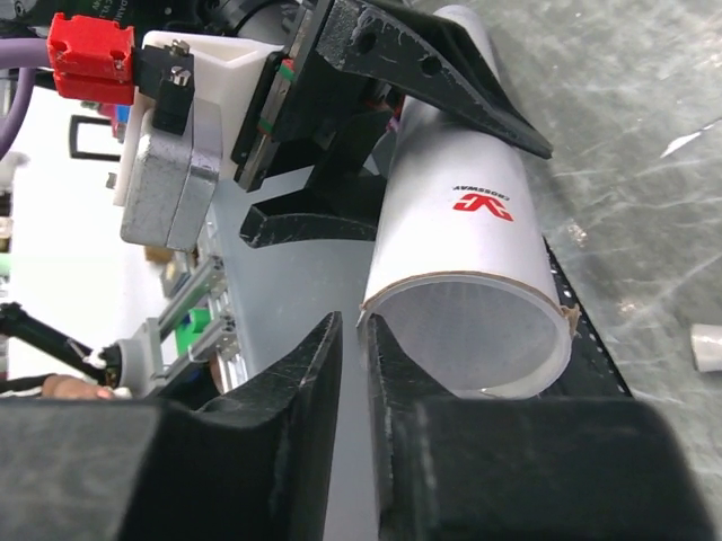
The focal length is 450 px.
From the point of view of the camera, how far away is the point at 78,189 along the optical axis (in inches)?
95.60

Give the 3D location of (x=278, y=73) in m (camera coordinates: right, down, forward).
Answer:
(-0.034, -0.073, 0.164)

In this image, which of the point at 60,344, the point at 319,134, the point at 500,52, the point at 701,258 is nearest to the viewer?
the point at 319,134

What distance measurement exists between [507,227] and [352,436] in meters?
0.434

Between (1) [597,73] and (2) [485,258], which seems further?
(1) [597,73]

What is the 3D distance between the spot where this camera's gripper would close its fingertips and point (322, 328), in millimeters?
22

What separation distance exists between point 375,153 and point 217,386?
1.869ft

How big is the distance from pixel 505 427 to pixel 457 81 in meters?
0.172

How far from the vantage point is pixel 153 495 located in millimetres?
33

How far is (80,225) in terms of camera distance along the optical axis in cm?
235.3

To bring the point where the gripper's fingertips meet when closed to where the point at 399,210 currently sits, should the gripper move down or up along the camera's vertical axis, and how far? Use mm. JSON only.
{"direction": "up", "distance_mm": 40}

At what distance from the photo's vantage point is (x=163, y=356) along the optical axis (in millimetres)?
923

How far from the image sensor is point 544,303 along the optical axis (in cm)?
12.9

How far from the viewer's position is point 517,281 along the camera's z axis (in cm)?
12.7

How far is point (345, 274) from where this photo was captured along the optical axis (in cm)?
55.1

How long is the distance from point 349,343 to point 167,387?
0.517 metres

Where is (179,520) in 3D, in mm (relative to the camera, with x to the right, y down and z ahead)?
(-16, 21, 37)

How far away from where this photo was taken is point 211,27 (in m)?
0.197

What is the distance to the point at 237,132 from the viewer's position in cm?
17.7

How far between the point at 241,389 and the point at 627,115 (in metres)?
0.369

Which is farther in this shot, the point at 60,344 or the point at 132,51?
the point at 60,344

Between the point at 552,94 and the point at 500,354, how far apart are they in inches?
12.31

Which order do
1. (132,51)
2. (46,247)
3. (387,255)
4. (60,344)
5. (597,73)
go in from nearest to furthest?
(132,51) → (387,255) → (597,73) → (60,344) → (46,247)

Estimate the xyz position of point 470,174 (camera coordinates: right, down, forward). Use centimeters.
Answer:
(3.8, -3.5, 16.5)

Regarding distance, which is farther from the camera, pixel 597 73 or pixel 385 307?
pixel 597 73

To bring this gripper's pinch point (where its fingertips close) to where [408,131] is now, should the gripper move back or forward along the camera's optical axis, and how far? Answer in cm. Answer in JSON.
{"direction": "forward", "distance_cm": 6.8}

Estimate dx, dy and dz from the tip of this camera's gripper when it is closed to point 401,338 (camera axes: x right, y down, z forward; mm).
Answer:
(17, 7, 13)
